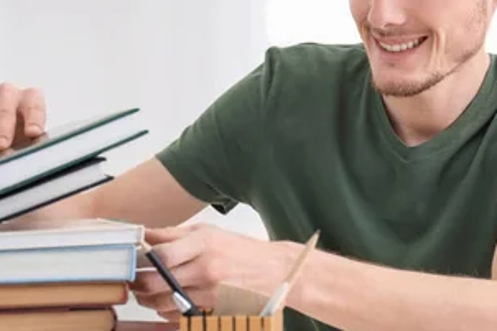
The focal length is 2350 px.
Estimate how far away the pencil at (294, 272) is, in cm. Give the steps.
Opposite edges: (319, 232), (262, 317)
Actual size across the line of sight ~ 8.3 cm
Apparent size = sqrt((319 - 262)**2 + (317 - 232)**2) = 102 px
Distance from the camera = focal length * actual size / apparent size = 2350 * 8.3 / 102 = 191.2 cm
